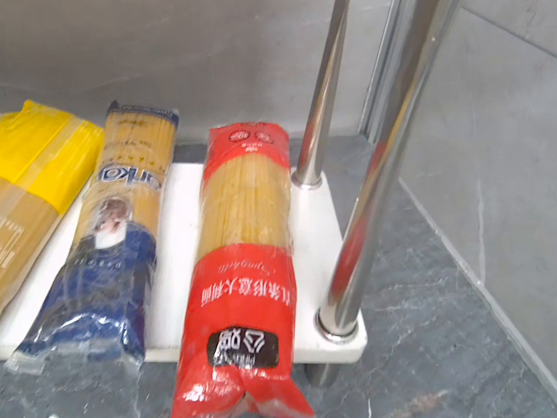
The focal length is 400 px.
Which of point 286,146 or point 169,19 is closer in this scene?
point 286,146

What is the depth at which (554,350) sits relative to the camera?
1.312 feet

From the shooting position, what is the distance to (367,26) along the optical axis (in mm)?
563

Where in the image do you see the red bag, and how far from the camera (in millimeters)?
(245, 267), 252 millimeters

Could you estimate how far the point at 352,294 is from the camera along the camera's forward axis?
0.807 ft

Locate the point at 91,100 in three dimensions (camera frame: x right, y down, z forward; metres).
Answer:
(-0.249, -0.133, 0.512)

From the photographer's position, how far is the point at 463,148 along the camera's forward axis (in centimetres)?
49.9

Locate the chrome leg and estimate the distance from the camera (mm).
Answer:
[392,131], 181 mm

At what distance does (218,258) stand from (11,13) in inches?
15.41

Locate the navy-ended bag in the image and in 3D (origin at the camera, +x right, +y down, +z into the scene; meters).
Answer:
[110,242], at (-0.118, 0.022, 0.265)

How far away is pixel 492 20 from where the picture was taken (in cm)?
44.9

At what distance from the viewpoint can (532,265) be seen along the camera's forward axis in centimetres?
42.2

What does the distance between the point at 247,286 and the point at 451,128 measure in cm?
38.6

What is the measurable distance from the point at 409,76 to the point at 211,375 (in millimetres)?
164

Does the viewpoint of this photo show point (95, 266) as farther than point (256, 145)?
No

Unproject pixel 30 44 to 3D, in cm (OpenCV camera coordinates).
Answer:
(-29.6, -18.2, 45.5)

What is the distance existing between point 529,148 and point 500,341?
0.182m

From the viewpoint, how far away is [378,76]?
0.606m

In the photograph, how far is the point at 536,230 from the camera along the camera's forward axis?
0.414 meters

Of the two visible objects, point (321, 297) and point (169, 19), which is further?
point (169, 19)
